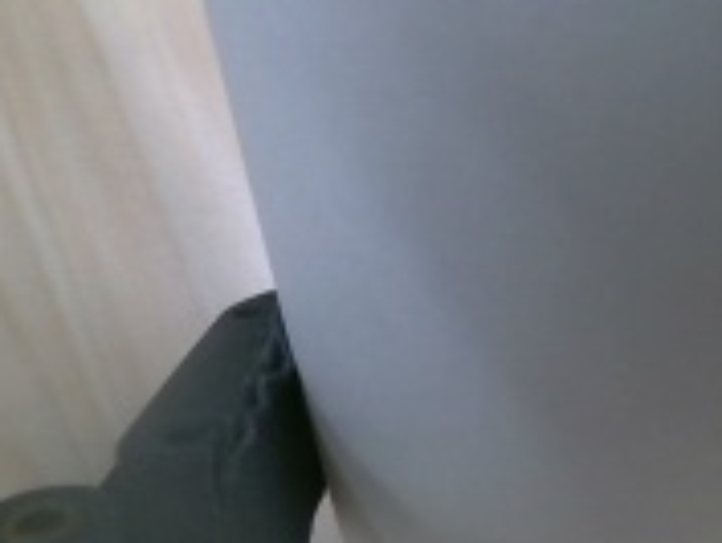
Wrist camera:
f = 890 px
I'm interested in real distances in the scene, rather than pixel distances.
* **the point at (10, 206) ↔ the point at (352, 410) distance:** 128 millimeters.
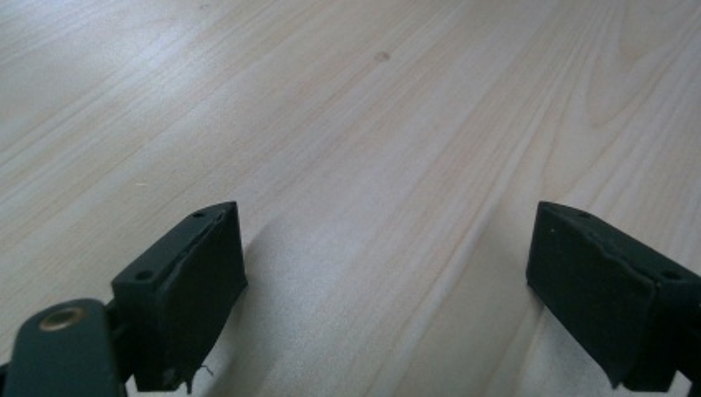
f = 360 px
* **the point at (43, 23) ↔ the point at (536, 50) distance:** 211 millimeters.
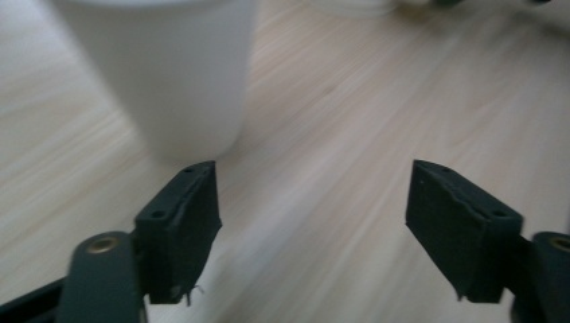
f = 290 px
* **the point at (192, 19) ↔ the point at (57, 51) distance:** 161 millimeters.
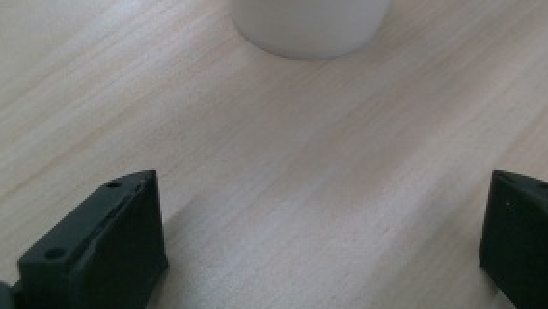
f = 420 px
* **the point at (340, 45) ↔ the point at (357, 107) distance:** 22 millimeters.
